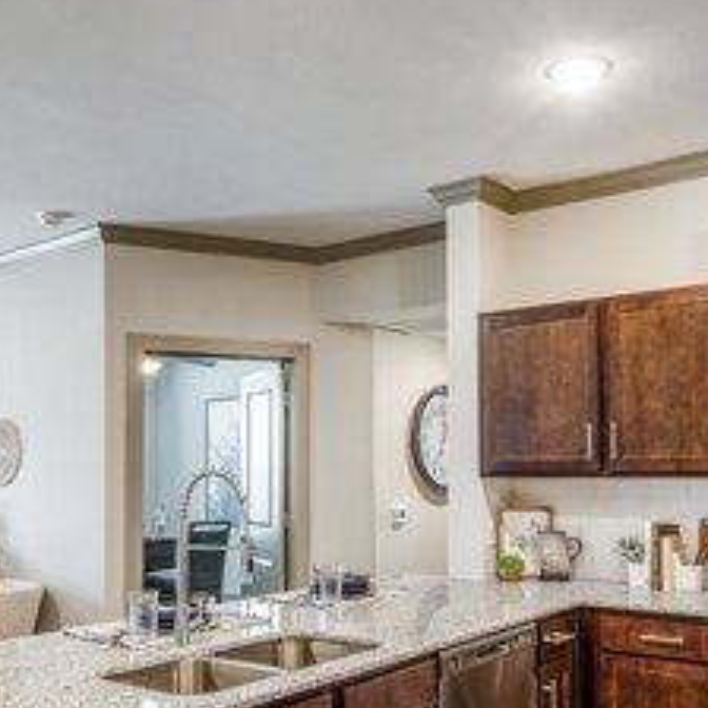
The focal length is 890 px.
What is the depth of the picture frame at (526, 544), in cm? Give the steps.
Edge pixels: (524, 506), (524, 578)
Actual size ≈ 35.0 cm
Size in the image = 578 - 506 = 72 px
Distance from the camera = focal length · actual size / size in the image = 890 · 35.0 / 72 = 432.6 cm
